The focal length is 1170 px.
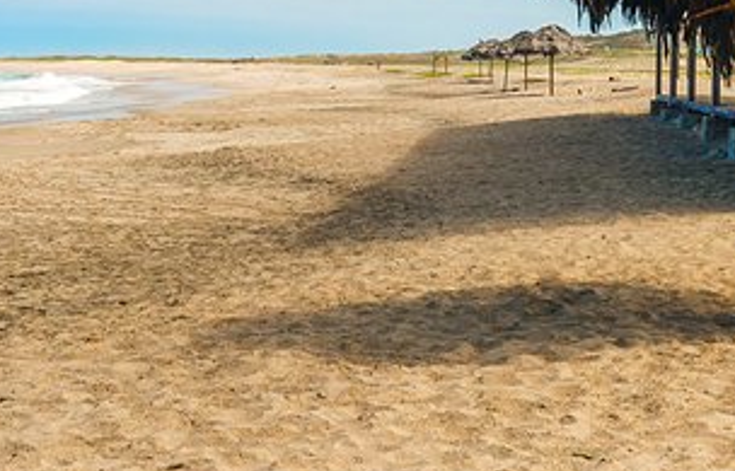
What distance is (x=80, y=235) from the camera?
1132 cm

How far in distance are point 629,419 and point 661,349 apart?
4.15 ft

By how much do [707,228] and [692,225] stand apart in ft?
0.51

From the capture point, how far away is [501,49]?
36339 millimetres

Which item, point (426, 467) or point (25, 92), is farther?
point (25, 92)

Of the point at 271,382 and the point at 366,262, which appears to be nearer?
the point at 271,382

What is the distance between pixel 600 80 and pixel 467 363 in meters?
34.9

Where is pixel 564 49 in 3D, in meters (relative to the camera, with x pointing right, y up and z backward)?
(5.56, 5.34, -34.00)

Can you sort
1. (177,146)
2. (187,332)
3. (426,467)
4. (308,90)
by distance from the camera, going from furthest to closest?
1. (308,90)
2. (177,146)
3. (187,332)
4. (426,467)

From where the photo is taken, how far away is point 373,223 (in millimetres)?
11594

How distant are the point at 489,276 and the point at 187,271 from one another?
2465 millimetres

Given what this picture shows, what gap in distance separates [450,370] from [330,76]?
53.7 meters

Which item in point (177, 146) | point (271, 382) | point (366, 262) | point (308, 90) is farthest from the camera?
point (308, 90)

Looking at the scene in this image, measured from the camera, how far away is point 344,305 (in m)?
7.91

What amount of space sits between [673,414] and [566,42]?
30.2m

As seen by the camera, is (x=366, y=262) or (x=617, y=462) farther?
(x=366, y=262)

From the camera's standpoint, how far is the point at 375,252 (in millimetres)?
9871

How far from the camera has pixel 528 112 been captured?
2434cm

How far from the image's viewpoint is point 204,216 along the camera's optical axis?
12518 millimetres

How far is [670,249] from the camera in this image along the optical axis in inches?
374

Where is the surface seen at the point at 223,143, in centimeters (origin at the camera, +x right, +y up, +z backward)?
(-257, 164, -2071)

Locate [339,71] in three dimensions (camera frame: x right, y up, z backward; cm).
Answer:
(-161, 936, -6634)

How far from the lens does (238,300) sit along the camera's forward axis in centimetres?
824
